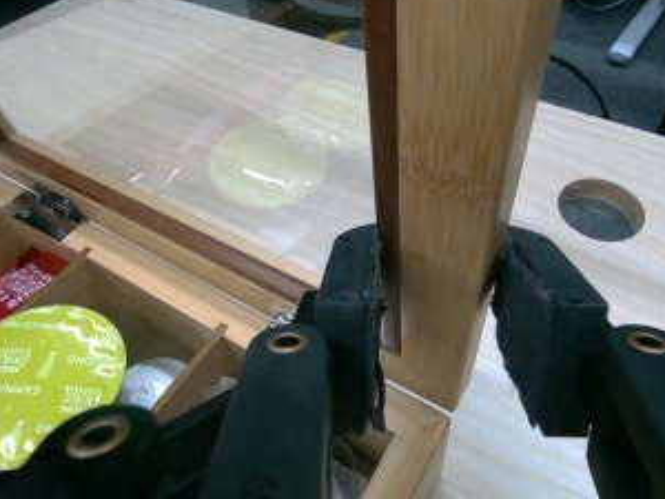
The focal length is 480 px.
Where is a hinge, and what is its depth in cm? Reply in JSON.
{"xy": [49, 211], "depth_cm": 19.8}
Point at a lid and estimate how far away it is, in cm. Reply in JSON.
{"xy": [160, 92], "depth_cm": 37.6}
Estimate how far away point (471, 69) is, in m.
0.057
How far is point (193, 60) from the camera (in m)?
0.404
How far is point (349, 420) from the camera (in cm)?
6.7
